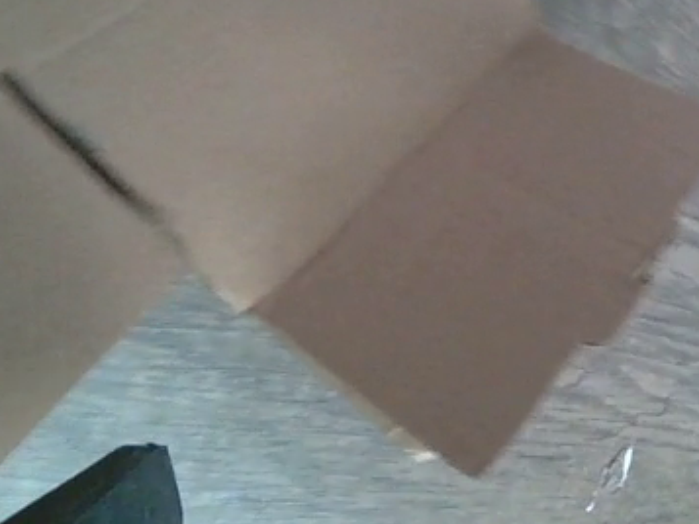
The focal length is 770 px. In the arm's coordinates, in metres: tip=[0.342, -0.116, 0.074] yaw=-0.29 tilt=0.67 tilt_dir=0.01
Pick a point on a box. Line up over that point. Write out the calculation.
Box: pixel (118, 73)
Where the gripper would land: (276, 347)
Offset right in the image ~ -0.017 m
Offset up in the image ~ 0.048 m
Image right, in the arm's axes = (cos(yaw), sin(yaw)) = (cos(-0.29), sin(-0.29)) = (0.958, -0.286)
Image up, in the arm's axes = (-sin(yaw), cos(yaw)) = (0.286, 0.958)
Move = offset right * image right + offset up * image up = -0.017 * (0.958, -0.286) + 0.048 * (0.286, 0.958) = (-0.003, 0.051) m
New position = tip + move = (0.342, -0.116) + (-0.003, 0.051) = (0.339, -0.065) m
Distance to move = sqrt((-0.003)**2 + 0.051**2) = 0.051 m
Lined up already (within 0.02 m)? 0.051 >= 0.02, so no
